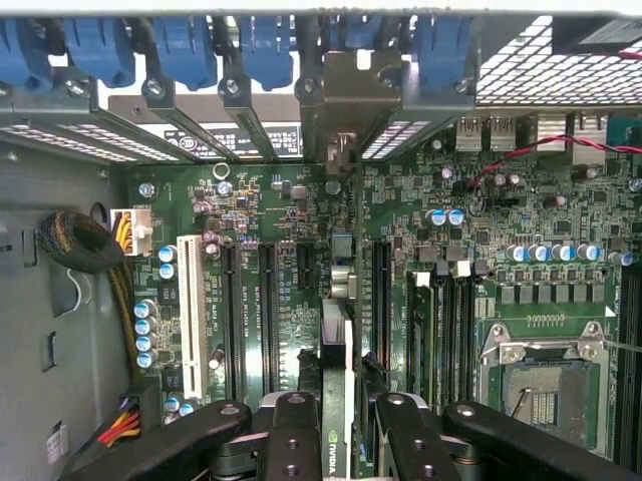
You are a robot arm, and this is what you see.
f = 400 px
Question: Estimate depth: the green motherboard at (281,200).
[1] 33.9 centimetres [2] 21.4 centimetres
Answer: [2]

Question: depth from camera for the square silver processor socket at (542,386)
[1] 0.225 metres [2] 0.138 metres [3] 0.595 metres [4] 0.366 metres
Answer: [1]

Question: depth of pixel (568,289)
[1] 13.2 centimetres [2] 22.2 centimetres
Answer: [2]

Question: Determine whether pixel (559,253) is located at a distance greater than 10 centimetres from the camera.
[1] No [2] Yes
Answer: [2]

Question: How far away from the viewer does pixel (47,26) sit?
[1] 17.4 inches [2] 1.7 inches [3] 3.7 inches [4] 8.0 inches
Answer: [3]

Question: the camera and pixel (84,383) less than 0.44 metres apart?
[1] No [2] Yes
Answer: [2]

